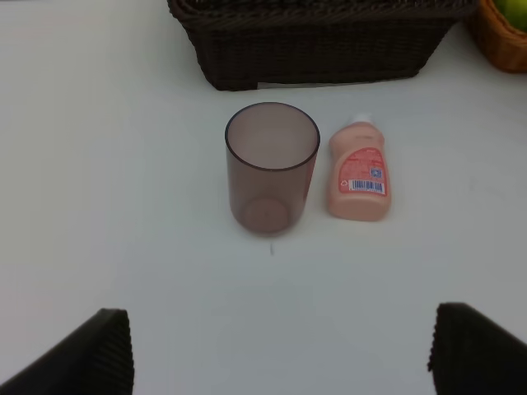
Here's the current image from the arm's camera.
Hey, are your fingertips off to the right of the pink bottle at (358, 173)? Yes or no?

no

From the camera's view, to reach the mauve cup at (272, 169), which way must the pink bottle at (358, 173) travel horizontally?

left

Is the gripper's fingertip position past the mauve cup at (272, 169) after moving 400 mm forward? Yes or no?

yes

Quick check: if the gripper pushes 400 mm straight ahead, do the fingertips stop short of the pink bottle at (358, 173)? Yes or no?

no

